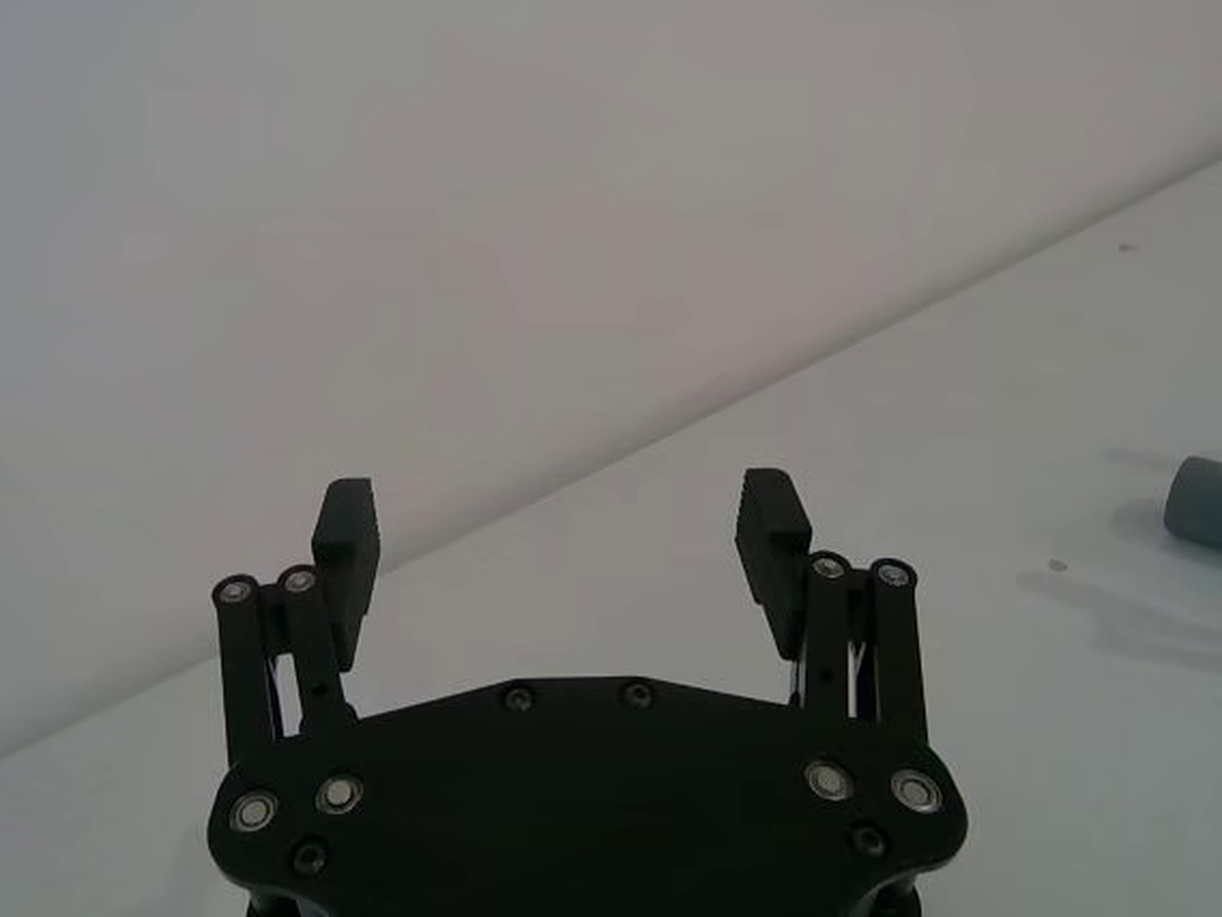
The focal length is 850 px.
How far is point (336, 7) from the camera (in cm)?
29.1
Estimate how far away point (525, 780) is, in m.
0.10
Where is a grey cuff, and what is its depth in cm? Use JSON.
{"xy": [1199, 499], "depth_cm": 29.9}
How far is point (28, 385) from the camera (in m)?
0.29
